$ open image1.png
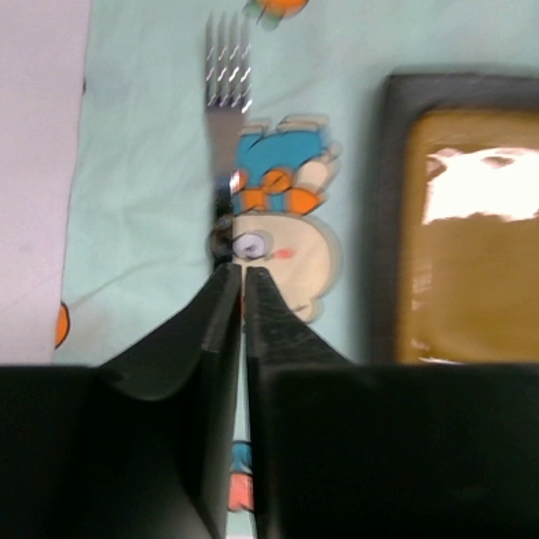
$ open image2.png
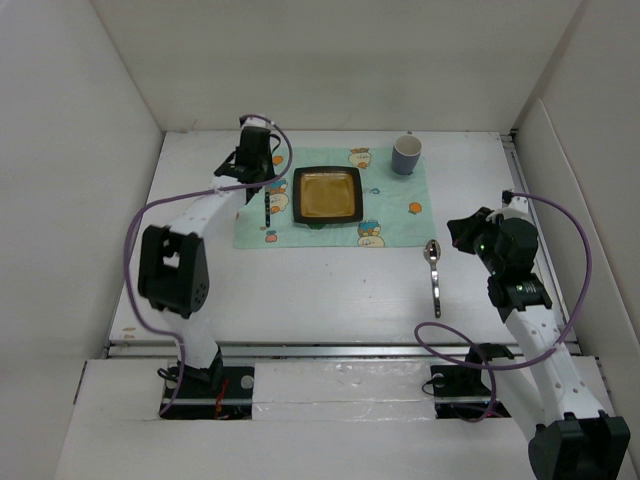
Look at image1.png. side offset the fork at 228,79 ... Left: 1.3 cm
